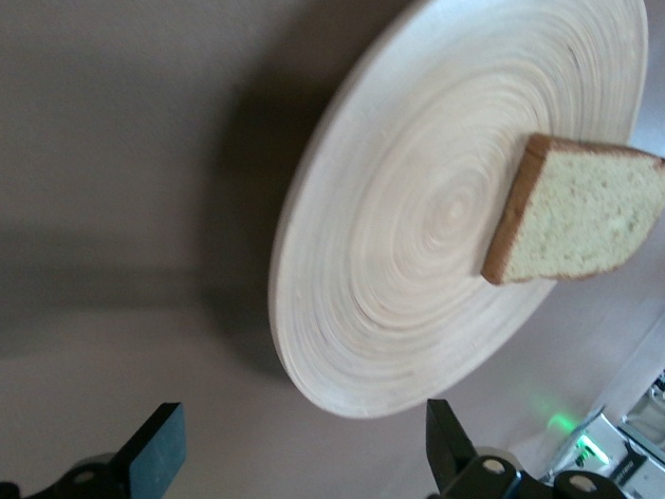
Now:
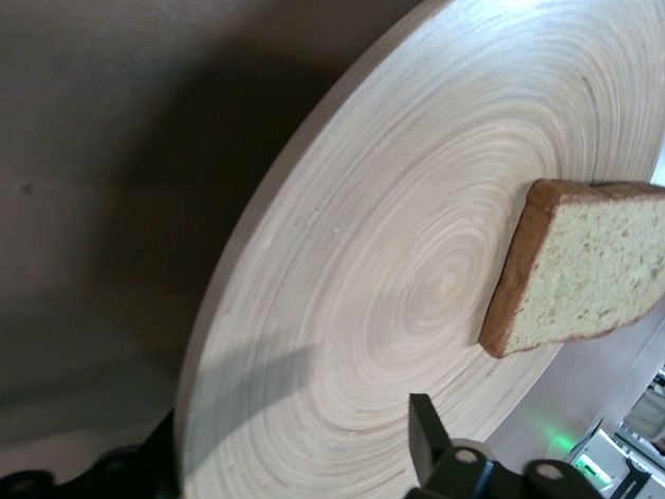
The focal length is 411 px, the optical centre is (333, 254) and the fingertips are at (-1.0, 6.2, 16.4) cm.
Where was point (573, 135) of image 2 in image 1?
[562, 97]
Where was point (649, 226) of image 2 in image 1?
[625, 180]
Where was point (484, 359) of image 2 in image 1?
[485, 292]
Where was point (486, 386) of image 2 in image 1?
[485, 315]
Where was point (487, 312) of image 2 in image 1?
[490, 247]
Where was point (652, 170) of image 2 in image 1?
[629, 135]
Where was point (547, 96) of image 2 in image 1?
[539, 59]
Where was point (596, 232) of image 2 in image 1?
[580, 179]
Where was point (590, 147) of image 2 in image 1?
[576, 110]
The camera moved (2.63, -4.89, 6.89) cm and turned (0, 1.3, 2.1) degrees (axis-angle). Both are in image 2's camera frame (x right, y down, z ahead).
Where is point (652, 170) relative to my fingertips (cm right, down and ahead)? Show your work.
In image 1: (629, 135)
Lens distortion: small
Without the rotation = (629, 135) rotated by (0, -1.3, -2.1) degrees = (611, 126)
Shift in y = 126 - 170 = -44 px
Pixels from centre = 126 - 254 = -128 px
Depth = (focal length · move down - pixels from centre · move ahead) / shift = (411 · (-4.89) - (-128) · 6.89) / (-44) = (-2009.79 - (-881.92)) / (-44) = -1127.87 / (-44) = 25.6 cm
Right of the camera ≈ 20.1 cm
Down from the camera ≈ -5.3 cm
From the fingertips = (right, down, depth) - fingertips = (20.1, -5.3, 25.6) - (-1.0, 6.2, 16.4) = (21.1, -11.5, 9.2) cm
Between the fingers? no
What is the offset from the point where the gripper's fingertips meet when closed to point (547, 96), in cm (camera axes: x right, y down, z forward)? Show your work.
In image 1: (539, 59)
Lens distortion: too large to triangulate
Depth ≈ 16.1 cm
Right of the camera = (x - centre x) · depth / focal length = (547 - 333) · 16.1 / 411 = 8.4 cm
Down from the camera = (y - centre y) · depth / focal length = (96 - 254) · 16.1 / 411 = -6.2 cm
From the fingertips = (right, down, depth) - fingertips = (8.4, -6.2, 16.1) - (-1.0, 6.2, 16.4) = (9.4, -12.4, -0.3) cm
Between the fingers? no
